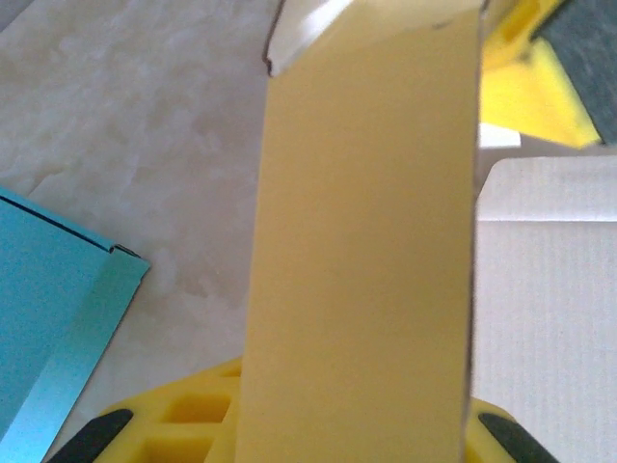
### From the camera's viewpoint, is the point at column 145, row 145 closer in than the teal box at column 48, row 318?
no

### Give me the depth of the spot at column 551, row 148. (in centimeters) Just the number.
20.1

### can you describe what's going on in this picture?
a tan cardboard piece fills the middle of the view, right between the yellow fingers of a gripper. there's a teal box off to the left and a white cardboard piece to the right, all over a mottled greyish surface. another bit of yellow shows up near the top right, next to a dark patch.

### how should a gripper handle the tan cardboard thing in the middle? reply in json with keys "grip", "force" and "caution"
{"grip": "hold it by its two opposite long sides", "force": "light to moderate", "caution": "don't squeeze too hard, cardboard can crease or crush"}

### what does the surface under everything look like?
smooth, mottled grey-beige

